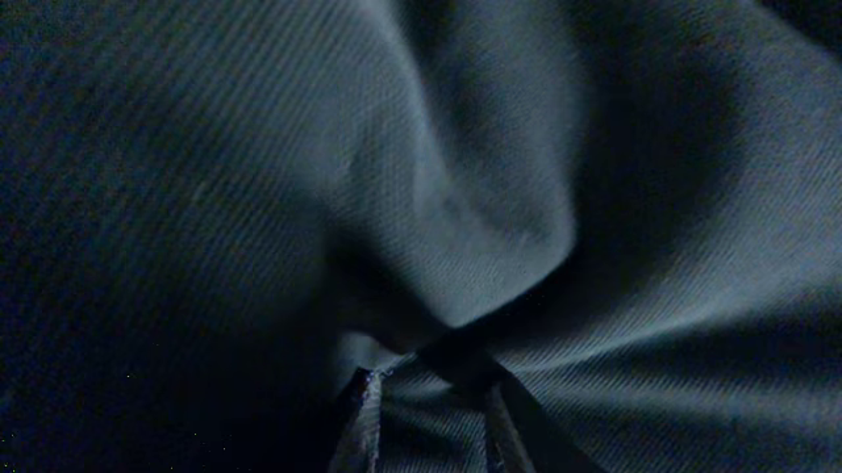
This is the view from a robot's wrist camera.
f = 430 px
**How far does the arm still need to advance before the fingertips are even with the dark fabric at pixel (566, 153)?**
Roughly 2.4 cm

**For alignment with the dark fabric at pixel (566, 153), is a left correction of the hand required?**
No

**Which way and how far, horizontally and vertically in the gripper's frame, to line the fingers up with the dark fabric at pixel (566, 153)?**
3.3 cm to the right, then 4.7 cm up

